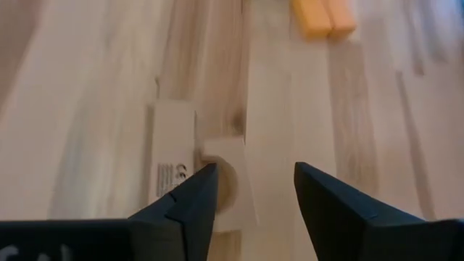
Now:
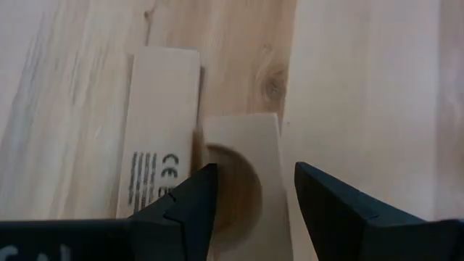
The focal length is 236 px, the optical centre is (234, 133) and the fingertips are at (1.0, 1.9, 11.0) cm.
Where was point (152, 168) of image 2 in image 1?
[170, 174]
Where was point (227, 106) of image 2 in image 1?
[211, 135]
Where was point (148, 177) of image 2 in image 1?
[168, 179]
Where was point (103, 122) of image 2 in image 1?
[132, 147]
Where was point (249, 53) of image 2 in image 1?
[222, 101]
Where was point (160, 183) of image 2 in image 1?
[176, 182]
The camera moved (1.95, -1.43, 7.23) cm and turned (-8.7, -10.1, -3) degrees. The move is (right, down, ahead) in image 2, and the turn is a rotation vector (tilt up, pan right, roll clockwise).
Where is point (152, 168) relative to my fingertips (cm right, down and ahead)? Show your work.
Same point in image 1: (170, 174)
Lens distortion: small
Corrected for the turn = (170, 174) rotated by (8.7, 10.1, 3) degrees = (213, 135)
Shift in x = 213 - 152 = 61 px
Pixels from centre = 213 - 234 = -21 px
Depth = (focal length · move right - pixels from centre · move ahead) / shift = (236 · 1.95 - (-21) · 7.23) / 61 = (460.2 - (-151.83)) / 61 = 612.03 / 61 = 10.0 cm
Right of the camera = (x - centre x) · depth / focal length = (152 - 234) · 10.0 / 236 = -3.5 cm
Down from the camera = (y - centre y) · depth / focal length = (168 - 133) · 10.0 / 236 = 1.5 cm
From the fingertips = (right, down, depth) - fingertips = (-3.5, 1.5, 10.0) - (1.0, 1.9, 11.0) = (-4.5, -0.4, -1.0) cm
If I closed now, would that point be between the fingertips? maybe
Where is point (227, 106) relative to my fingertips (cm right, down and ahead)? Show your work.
Same point in image 1: (211, 135)
Lens distortion: small
Corrected for the turn = (211, 135) rotated by (8.7, 10.1, 3) degrees = (254, 99)
Shift in x = 254 - 227 = 27 px
Pixels from centre = 254 - 234 = 20 px
Depth = (focal length · move right - pixels from centre · move ahead) / shift = (236 · 1.95 - 20 · 7.23) / 27 = (460.2 - 144.6) / 27 = 315.6 / 27 = 11.7 cm
Right of the camera = (x - centre x) · depth / focal length = (227 - 234) · 11.7 / 236 = -0.3 cm
Down from the camera = (y - centre y) · depth / focal length = (106 - 133) · 11.7 / 236 = -1.3 cm
From the fingertips = (right, down, depth) - fingertips = (-0.3, -1.3, 11.7) - (1.0, 1.9, 11.0) = (-1.3, -3.2, 0.7) cm
If I closed now, would that point be between the fingertips? no
